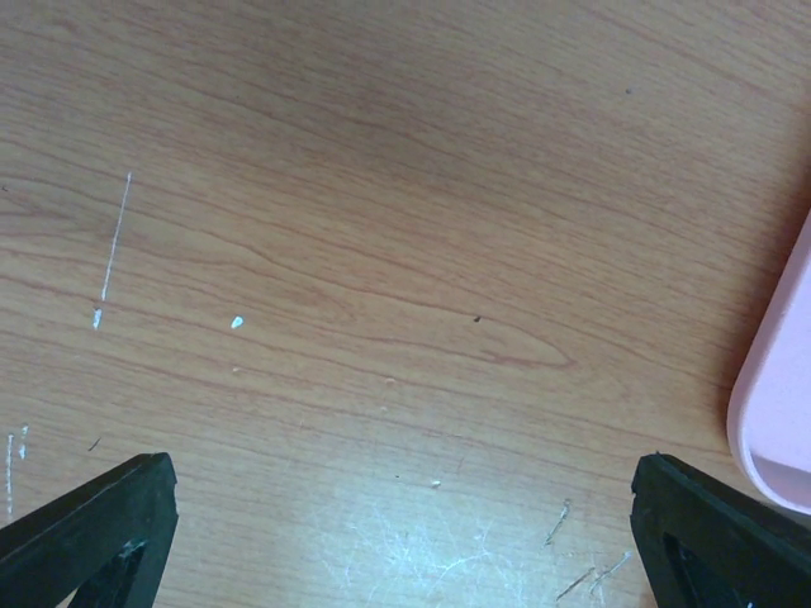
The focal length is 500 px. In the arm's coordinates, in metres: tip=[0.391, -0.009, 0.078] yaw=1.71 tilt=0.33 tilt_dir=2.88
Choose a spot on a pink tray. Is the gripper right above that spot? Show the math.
Pink tray: at (769, 405)
Where the gripper would land: (377, 388)
Gap right in the image ≈ 0.139 m
Gap up in the image ≈ -0.010 m
Image right, in the arm's axes = (cos(yaw), sin(yaw)) = (cos(1.71), sin(1.71)) = (-0.139, 0.990)
Image up, in the arm's axes = (-sin(yaw), cos(yaw)) = (-0.990, -0.139)
Move = gap right × image right + gap up × image up = 0.139 × (-0.139, 0.990) + (-0.010) × (-0.990, -0.139) = (-0.009, 0.139) m
New position = tip + move = (0.391, -0.009) + (-0.009, 0.139) = (0.382, 0.130) m
Distance to move = √((-0.009)² + 0.139²) = 0.139 m
Lined up (within 0.02 m)? 0.139 ≥ 0.02, so no
